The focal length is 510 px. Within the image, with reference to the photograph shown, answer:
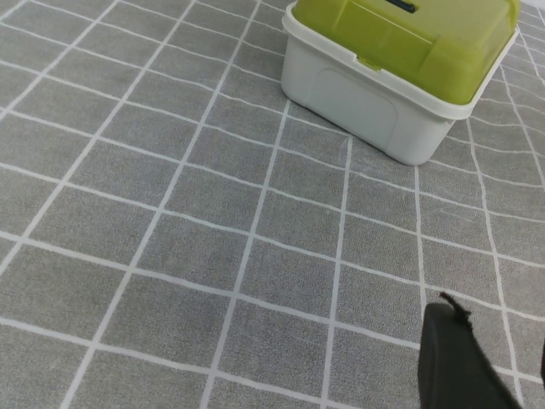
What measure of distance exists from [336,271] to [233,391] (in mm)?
90

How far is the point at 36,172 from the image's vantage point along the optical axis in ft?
0.909

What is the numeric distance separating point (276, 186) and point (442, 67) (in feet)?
0.393

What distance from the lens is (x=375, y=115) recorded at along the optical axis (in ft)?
1.136

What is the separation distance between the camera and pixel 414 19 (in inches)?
11.71

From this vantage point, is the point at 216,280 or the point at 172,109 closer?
the point at 216,280

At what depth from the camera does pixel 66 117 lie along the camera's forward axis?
31.2cm

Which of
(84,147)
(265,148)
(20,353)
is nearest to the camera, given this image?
(20,353)

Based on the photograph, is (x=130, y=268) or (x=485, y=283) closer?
(x=130, y=268)

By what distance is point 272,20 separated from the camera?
46.7 cm

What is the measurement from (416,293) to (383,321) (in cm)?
3.1

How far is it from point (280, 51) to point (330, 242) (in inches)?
8.09

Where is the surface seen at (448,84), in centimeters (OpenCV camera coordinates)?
(10.4, -7.1, 29.9)

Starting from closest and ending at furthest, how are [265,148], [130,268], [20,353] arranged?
[20,353] < [130,268] < [265,148]

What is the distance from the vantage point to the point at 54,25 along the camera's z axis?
374 mm

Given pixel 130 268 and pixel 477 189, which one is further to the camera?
pixel 477 189

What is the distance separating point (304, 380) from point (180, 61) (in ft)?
0.831

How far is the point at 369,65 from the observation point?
1.050 feet

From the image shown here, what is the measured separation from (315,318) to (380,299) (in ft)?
0.136

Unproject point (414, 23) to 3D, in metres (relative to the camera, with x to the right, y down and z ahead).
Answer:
(0.082, -0.105, 0.295)

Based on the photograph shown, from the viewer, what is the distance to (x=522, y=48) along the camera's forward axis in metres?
0.582

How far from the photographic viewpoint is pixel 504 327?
0.279 m

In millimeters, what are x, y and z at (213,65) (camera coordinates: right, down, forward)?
(-44, -105, 392)
